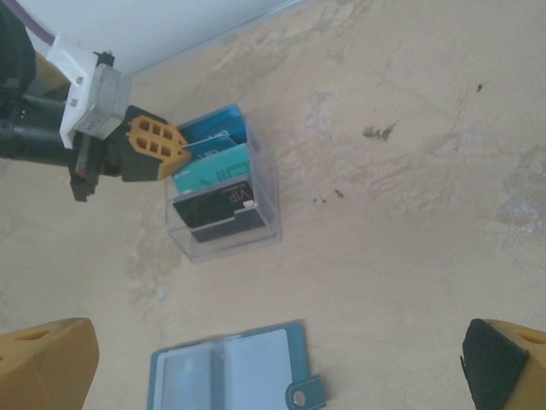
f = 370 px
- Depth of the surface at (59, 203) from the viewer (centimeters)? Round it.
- Approximately 57 centimeters.
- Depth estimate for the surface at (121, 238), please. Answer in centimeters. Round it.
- Approximately 47 centimeters.
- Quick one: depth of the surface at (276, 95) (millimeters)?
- Approximately 462 millimeters.
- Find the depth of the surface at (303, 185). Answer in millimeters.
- Approximately 380 millimeters.
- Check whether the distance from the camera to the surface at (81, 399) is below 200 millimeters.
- Yes.
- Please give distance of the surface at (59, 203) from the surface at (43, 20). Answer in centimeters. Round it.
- Approximately 35 centimeters.
